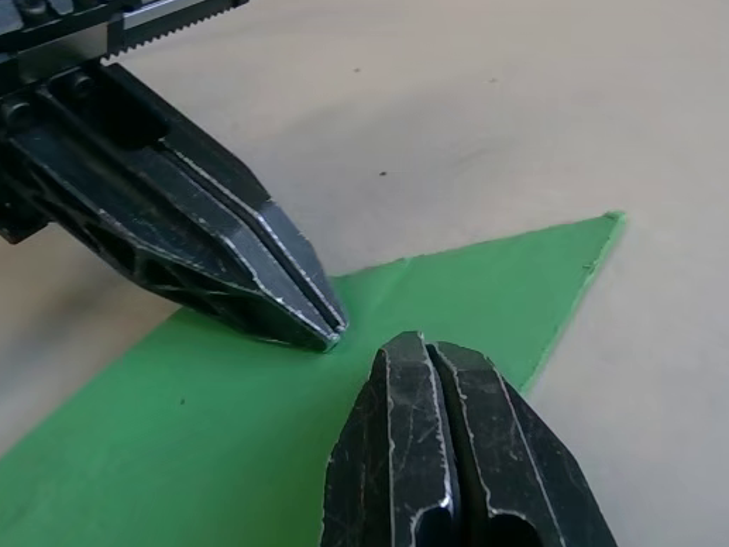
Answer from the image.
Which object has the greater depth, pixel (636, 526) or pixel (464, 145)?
That would be pixel (464, 145).
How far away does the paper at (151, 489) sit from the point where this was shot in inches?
3.9 inches, roughly.
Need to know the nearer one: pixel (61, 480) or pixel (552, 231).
The nearer one is pixel (61, 480).
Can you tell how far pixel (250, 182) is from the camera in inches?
Maybe 4.5 inches.
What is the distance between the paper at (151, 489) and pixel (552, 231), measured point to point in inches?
Estimated: 3.8 inches.
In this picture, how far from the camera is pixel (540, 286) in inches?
That's 4.5 inches.
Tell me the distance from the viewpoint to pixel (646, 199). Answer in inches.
4.9 inches.
